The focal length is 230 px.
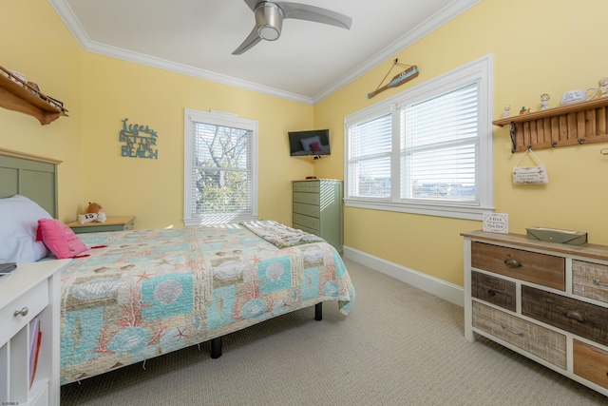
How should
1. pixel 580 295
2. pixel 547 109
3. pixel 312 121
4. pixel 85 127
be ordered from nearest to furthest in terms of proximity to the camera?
pixel 580 295
pixel 547 109
pixel 85 127
pixel 312 121

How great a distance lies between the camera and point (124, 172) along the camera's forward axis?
3.03 meters

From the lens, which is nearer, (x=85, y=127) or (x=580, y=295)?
(x=580, y=295)

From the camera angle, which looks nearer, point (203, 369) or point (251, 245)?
point (203, 369)

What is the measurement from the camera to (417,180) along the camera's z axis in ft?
8.75

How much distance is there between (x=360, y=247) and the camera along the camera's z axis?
11.4 ft

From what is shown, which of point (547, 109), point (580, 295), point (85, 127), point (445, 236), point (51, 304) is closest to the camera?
point (51, 304)

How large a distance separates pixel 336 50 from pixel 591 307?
128 inches

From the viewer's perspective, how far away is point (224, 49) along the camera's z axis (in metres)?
2.93

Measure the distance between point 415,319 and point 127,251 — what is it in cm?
238

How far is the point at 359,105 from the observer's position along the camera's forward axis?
3422mm

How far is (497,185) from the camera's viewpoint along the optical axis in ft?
6.45

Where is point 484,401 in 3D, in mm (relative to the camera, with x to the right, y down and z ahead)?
(965, 1059, 1218)

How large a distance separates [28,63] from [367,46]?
10.8 ft

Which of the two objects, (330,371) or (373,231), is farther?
(373,231)

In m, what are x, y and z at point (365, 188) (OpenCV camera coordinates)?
(0.92, -0.22, 3.45)

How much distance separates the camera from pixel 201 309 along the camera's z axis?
4.42 ft

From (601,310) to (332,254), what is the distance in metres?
1.44

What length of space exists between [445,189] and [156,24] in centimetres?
358

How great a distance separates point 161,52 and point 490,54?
12.2 ft

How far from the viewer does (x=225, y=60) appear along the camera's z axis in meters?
3.16

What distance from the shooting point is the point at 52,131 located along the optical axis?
2213mm

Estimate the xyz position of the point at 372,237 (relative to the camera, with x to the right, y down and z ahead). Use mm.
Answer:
(977, 485, 3238)
